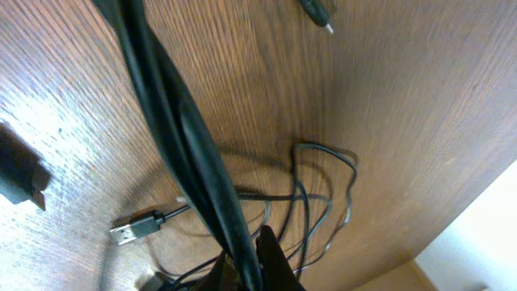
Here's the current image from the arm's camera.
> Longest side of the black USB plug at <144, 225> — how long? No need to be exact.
4 centimeters.
